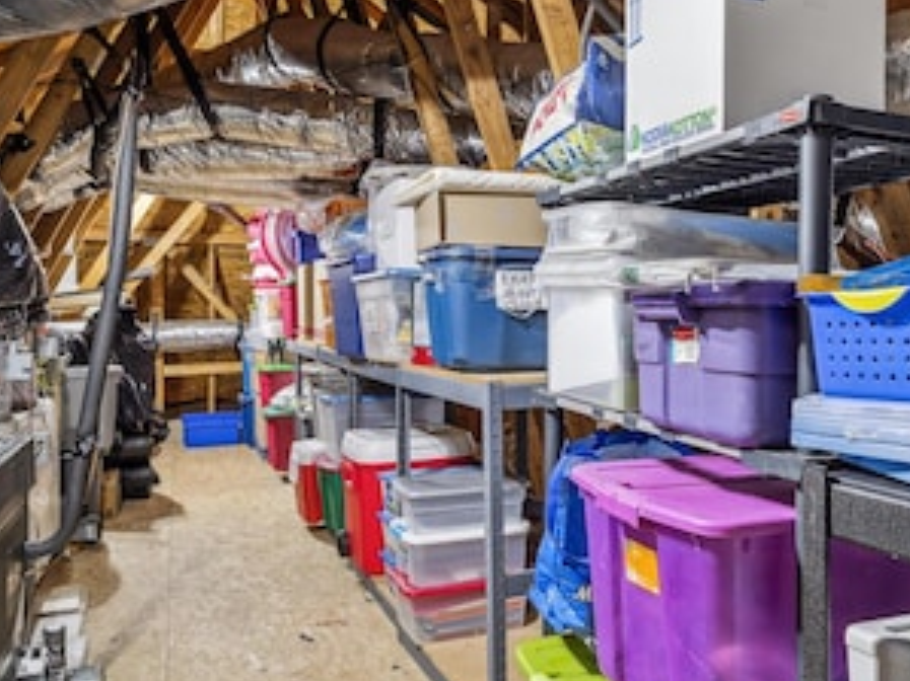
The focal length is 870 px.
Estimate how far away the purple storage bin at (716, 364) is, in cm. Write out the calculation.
Opposite edges: (634, 363), (798, 363)
Physical size ≈ 23.6 cm
Size in the image = 798 − 634 = 164 px
Distance = focal length × physical size / size in the image = 870 × 23.6 / 164 = 125.2 cm
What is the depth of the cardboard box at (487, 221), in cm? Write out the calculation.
Opposite edges: (415, 222), (542, 218)
Physical size ≈ 38.0 cm
Size in the image = √((542 − 415)² + (222 − 218)²) = 127 px
Distance = focal length × physical size / size in the image = 870 × 38.0 / 127 = 260.3 cm
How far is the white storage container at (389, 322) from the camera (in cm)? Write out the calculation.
Opposite edges: (385, 268), (385, 362)
Physical size ≈ 31.5 cm
Size in the image = 362 − 268 = 94 px
Distance = focal length × physical size / size in the image = 870 × 31.5 / 94 = 291.5 cm
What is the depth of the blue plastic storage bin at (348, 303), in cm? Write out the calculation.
Opposite edges: (345, 261), (346, 356)
Physical size ≈ 36.9 cm
Size in the image = √((346 − 345)² + (356 − 261)²) = 95 px
Distance = focal length × physical size / size in the image = 870 × 36.9 / 95 = 337.9 cm
